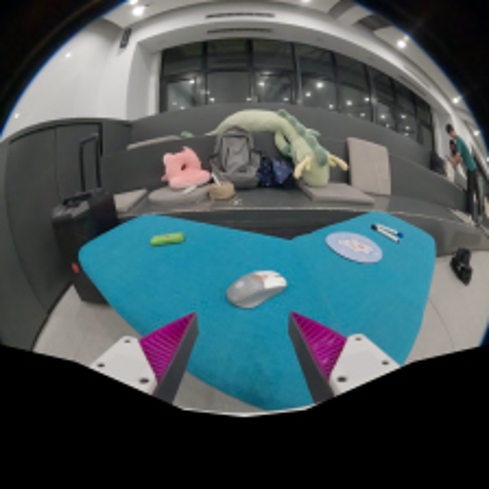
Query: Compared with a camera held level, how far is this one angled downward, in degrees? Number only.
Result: 28
